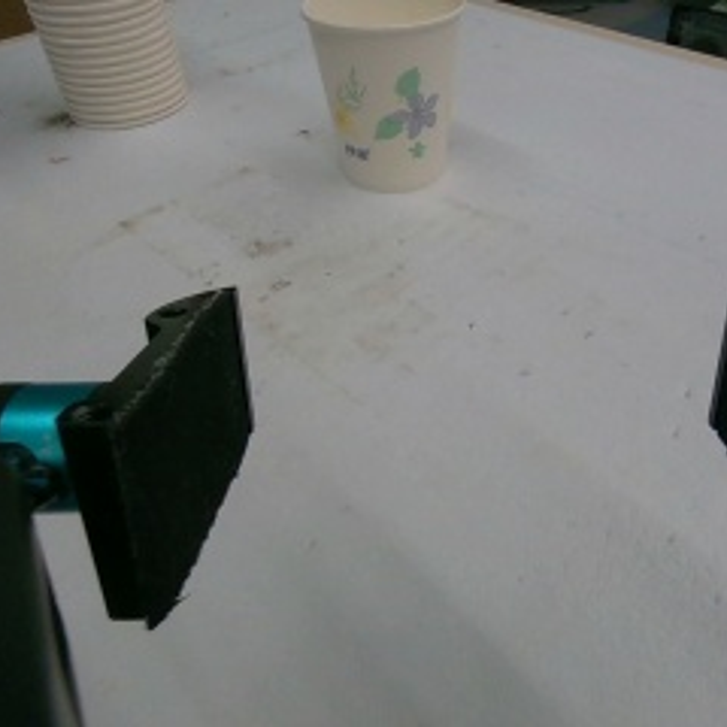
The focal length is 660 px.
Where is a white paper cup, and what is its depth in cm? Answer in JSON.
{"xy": [383, 37], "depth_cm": 27.0}
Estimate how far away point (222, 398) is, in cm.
10.2
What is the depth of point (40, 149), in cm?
37.2
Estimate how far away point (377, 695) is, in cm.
15.9
